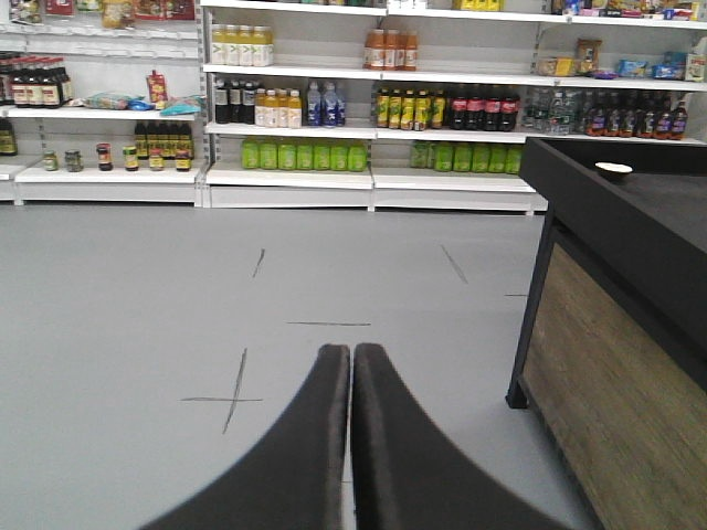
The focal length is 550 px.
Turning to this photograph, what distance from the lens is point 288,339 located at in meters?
1.84

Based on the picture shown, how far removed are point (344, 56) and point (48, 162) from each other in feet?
5.61

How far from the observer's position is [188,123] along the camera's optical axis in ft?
10.38

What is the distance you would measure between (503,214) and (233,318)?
5.881ft

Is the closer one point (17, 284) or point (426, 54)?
point (17, 284)

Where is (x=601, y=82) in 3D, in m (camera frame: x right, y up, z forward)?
(1.328, 0.886, 2.927)

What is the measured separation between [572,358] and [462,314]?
82.4cm

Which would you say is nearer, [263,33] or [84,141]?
[263,33]

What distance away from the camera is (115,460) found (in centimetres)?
133.0

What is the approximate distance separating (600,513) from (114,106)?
9.183 ft

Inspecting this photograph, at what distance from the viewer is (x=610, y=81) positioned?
9.611ft

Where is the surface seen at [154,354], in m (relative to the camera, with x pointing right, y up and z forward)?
(-0.618, -0.334, 1.727)

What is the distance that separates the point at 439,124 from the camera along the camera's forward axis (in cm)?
308.7

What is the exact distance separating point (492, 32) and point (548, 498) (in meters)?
2.59

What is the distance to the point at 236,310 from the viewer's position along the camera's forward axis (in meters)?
2.00

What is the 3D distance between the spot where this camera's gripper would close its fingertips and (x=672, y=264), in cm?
82.9

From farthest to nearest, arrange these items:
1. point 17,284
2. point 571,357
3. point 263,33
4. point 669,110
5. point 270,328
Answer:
1. point 669,110
2. point 263,33
3. point 17,284
4. point 270,328
5. point 571,357

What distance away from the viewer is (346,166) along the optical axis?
316.4 centimetres

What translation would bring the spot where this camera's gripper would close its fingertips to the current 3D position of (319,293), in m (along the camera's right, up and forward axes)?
(-0.124, -0.146, 2.032)

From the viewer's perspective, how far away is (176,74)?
10.286ft

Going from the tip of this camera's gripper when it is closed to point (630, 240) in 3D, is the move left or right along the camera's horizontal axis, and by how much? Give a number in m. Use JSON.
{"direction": "right", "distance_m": 0.461}

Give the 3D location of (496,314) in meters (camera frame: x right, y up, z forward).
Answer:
(0.547, -0.248, 2.067)

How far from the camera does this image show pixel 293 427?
0.271 feet

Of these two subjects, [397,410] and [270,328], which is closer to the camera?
[397,410]

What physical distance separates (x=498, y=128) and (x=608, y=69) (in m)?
0.78

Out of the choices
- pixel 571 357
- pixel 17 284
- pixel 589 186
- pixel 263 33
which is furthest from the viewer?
pixel 263 33

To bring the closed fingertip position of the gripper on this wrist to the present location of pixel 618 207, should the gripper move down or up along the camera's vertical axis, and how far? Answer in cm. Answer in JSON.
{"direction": "up", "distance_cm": 10.2}
